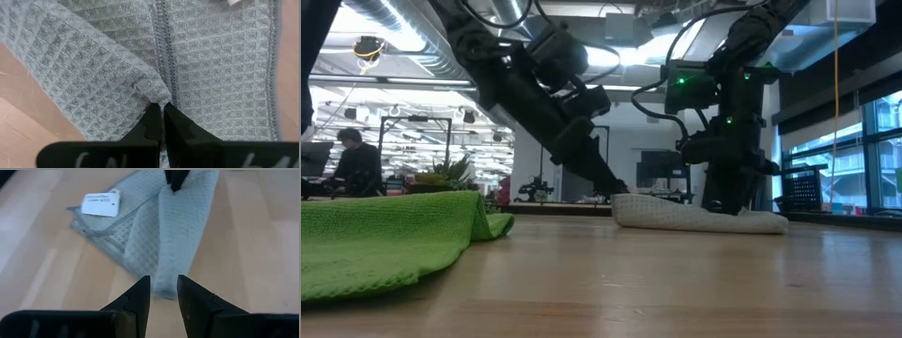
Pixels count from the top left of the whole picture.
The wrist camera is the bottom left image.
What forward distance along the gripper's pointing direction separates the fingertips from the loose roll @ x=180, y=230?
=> 6.2 centimetres
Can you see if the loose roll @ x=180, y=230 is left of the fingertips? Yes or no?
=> no
